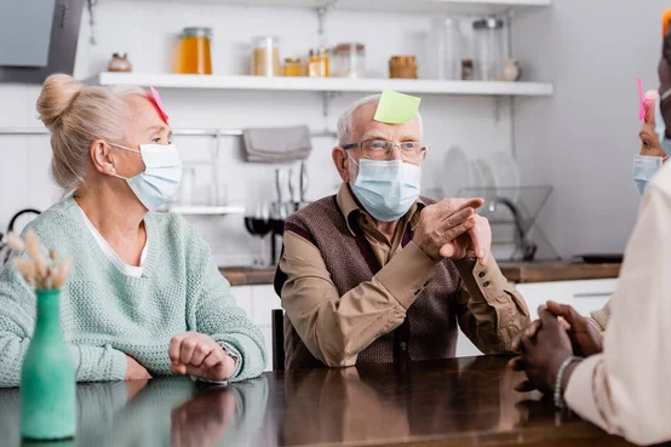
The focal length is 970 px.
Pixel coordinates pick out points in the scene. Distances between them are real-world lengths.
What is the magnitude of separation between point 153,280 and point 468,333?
0.74 meters

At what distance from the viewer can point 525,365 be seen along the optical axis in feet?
4.94

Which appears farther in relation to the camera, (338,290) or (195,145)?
(195,145)

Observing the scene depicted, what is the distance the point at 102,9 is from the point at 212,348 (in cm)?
264

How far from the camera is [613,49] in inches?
156

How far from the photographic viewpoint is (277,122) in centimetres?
420

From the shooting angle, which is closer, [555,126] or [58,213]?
[58,213]

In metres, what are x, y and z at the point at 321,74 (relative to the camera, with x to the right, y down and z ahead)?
(-0.06, -0.63, 4.09)

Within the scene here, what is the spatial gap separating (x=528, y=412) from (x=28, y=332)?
96 centimetres

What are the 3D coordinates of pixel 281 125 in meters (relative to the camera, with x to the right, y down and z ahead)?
(-0.23, -0.42, 4.21)

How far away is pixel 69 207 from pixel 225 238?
208 cm

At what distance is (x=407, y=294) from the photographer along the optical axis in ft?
6.66

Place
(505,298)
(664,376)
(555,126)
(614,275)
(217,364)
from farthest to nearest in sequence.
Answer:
(555,126) > (614,275) > (505,298) > (217,364) > (664,376)

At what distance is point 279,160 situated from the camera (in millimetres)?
4092

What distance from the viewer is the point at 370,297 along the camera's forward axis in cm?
202

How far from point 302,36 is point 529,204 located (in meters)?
1.26

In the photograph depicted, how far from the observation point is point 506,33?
15.2 feet

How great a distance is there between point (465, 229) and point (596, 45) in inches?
92.3

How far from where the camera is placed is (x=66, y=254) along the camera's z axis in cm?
194

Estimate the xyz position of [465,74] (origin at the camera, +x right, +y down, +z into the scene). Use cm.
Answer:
(58, -67, 436)

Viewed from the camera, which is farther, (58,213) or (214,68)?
(214,68)

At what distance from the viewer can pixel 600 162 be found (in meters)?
4.07

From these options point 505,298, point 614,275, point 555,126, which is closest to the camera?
point 505,298
